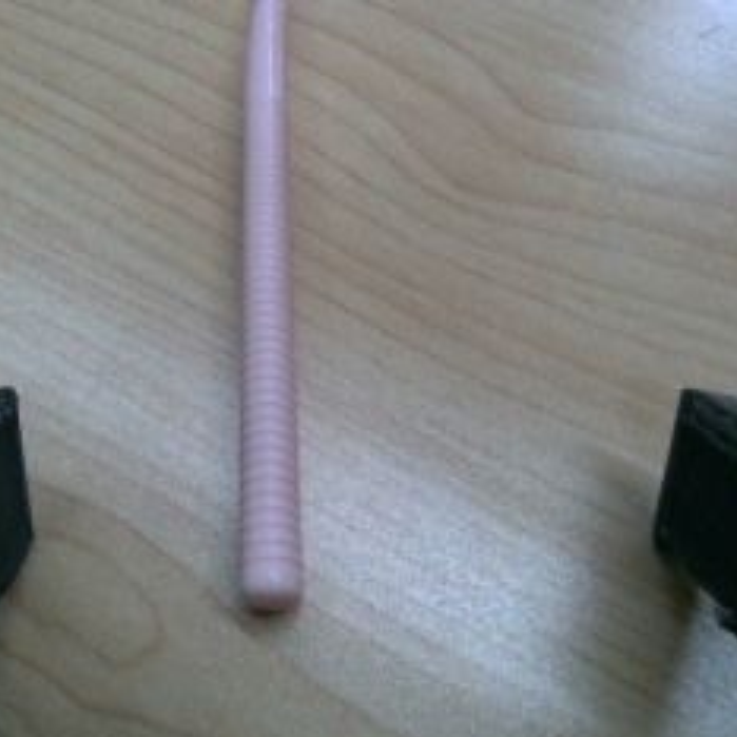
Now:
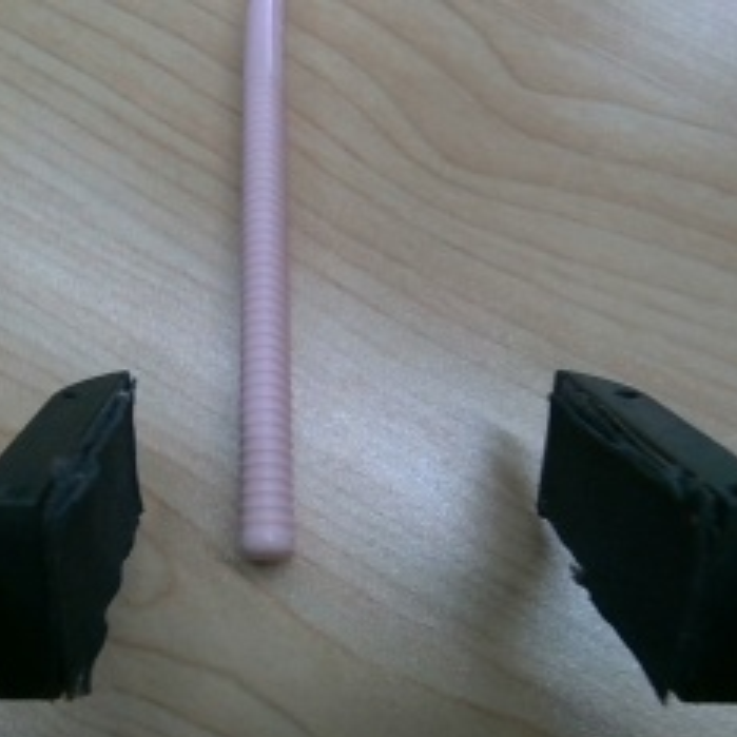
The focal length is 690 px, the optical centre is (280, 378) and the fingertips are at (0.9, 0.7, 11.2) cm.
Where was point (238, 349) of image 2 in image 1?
[238, 374]
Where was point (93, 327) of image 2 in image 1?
[78, 352]
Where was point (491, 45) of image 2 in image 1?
[496, 79]
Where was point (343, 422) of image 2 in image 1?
[358, 453]
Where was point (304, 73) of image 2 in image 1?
[306, 103]
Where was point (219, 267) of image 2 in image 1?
[218, 290]
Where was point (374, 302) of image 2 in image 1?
[385, 326]
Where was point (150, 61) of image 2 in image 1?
[148, 93]
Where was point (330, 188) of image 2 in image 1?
[335, 212]
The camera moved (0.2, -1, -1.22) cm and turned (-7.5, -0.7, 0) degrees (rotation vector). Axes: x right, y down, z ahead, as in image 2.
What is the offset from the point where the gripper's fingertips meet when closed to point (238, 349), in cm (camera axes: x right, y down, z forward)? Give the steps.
In image 1: (238, 374)
Lens distortion: small
Corrected for the turn = (238, 374) rotated by (7.5, 0.7, 0) degrees = (246, 283)
Parallax in y = 283 - 349 = -66 px
Pixels from centre = 283 - 378 = -95 px
Depth = (focal length * move down - pixels from centre * move ahead) / parallax = (690 * (-1) - (-95) * (-1.22)) / (-66) = (-690 - 115.9) / (-66) = -805.9 / (-66) = 12.2 cm
Right of the camera = (x - centre x) * depth / focal length = (238 - 280) * 12.2 / 690 = -0.7 cm
Down from the camera = (y - centre y) * depth / focal length = (349 - 378) * 12.2 / 690 = -0.5 cm
From the fingertips = (right, down, depth) - fingertips = (-0.7, -0.5, 12.2) - (0.9, 0.7, 11.2) = (-1.6, -1.2, 1.0) cm
Between the fingers? maybe
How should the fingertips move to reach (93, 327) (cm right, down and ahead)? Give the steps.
In image 1: (78, 352)
Lens distortion: small
Corrected for the turn = (78, 352) rotated by (7.5, 0.7, 0) degrees = (84, 261)
Parallax in y = 261 - 327 = -66 px
Pixels from centre = 261 - 378 = -117 px
Depth = (focal length * move down - pixels from centre * move ahead) / parallax = (690 * (-1) - (-117) * (-1.22)) / (-66) = (-690 - 142.74) / (-66) = -832.74 / (-66) = 12.6 cm
Right of the camera = (x - centre x) * depth / focal length = (93 - 280) * 12.6 / 690 = -3.4 cm
Down from the camera = (y - centre y) * depth / focal length = (327 - 378) * 12.6 / 690 = -0.9 cm
From the fingertips = (right, down, depth) - fingertips = (-3.4, -0.9, 12.6) - (0.9, 0.7, 11.2) = (-4.3, -1.6, 1.4) cm
Between the fingers? no
